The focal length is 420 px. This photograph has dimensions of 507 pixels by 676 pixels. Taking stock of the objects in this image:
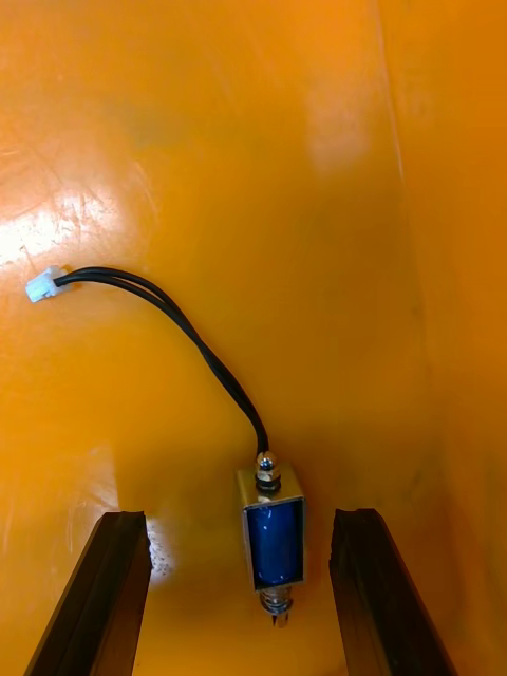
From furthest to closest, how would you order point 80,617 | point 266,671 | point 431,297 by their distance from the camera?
point 266,671
point 431,297
point 80,617

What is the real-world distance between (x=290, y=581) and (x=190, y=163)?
10.4cm

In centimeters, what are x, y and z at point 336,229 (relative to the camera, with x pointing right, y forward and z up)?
(2.2, 9.8, 2.3)

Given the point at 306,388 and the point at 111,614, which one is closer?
the point at 111,614

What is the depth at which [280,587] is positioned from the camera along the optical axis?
10.5 centimetres

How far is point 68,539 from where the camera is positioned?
109mm

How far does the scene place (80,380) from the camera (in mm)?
99

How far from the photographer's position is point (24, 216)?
0.293 ft

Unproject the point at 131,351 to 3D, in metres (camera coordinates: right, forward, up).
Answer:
(-0.027, 0.099, -0.006)

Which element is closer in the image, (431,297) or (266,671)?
(431,297)

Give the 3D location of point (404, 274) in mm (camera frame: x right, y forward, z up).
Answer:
(40, 103, 13)

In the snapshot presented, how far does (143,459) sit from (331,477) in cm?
5.1

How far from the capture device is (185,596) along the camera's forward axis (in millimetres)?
118

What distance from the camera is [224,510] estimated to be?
11.3 cm

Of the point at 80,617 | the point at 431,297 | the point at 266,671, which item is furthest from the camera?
the point at 266,671

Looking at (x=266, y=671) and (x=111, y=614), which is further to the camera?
(x=266, y=671)

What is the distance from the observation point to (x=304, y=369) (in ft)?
0.35

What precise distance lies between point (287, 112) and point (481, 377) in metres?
0.07

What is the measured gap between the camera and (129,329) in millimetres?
98

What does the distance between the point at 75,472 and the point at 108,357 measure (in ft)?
0.10

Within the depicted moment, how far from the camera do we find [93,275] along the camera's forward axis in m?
0.09

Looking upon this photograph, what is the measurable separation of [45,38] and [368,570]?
123mm

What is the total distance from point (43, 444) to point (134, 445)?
2.2cm
